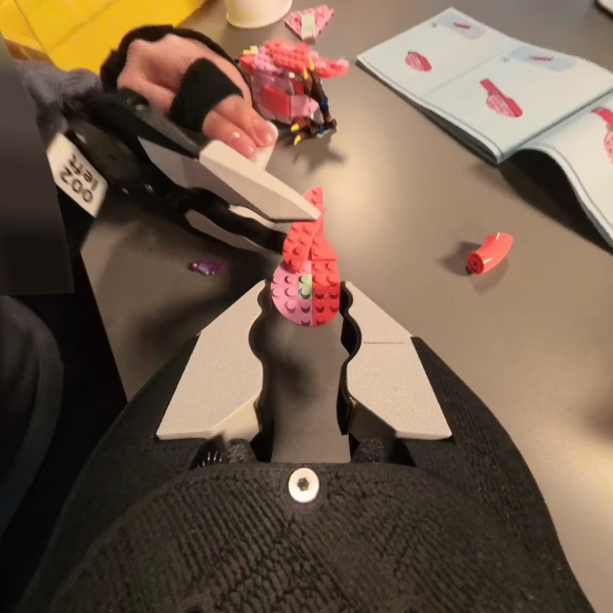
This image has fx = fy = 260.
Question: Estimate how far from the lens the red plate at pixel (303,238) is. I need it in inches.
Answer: 5.9 in.

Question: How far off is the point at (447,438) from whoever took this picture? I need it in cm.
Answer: Roughly 6.2 cm.

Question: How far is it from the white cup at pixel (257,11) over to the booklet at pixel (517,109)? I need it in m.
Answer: The distance is about 0.331 m.

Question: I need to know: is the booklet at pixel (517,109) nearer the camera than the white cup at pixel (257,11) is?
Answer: yes

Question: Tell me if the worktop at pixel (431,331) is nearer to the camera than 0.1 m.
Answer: no

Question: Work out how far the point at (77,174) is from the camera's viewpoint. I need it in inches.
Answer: Maybe 6.4 in.

